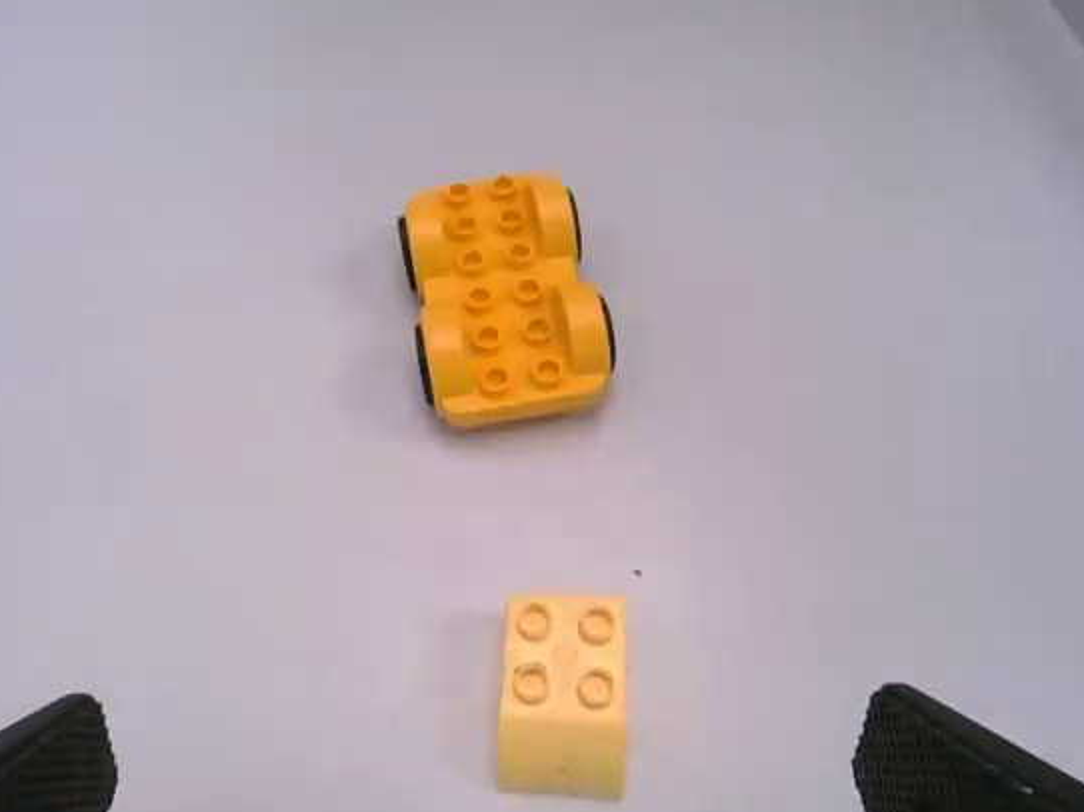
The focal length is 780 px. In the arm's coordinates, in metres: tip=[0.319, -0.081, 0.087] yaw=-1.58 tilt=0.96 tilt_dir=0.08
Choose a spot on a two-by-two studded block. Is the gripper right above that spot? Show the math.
Two-by-two studded block: pixel (563, 731)
Going straight down, the gripper lands at: (546, 809)
Gap right in the image ≈ 0.006 m
Gap up in the image ≈ 0.017 m
Image right, in the arm's axes = (cos(yaw), sin(yaw)) = (cos(-1.58), sin(-1.58)) = (-0.009, -1.000)
Image up, in the arm's axes = (-sin(yaw), cos(yaw)) = (1.000, -0.009)
Move = gap right × image right + gap up × image up = 0.006 × (-0.009, -1.000) + 0.017 × (1.000, -0.009) = (0.017, -0.006) m
New position = tip + move = (0.319, -0.081) + (0.017, -0.006) = (0.336, -0.087) m
Length of the move = √(0.017² + (-0.006)²) = 0.018 m
Lined up (within 0.02 m)? 0.018 < 0.02, so yes
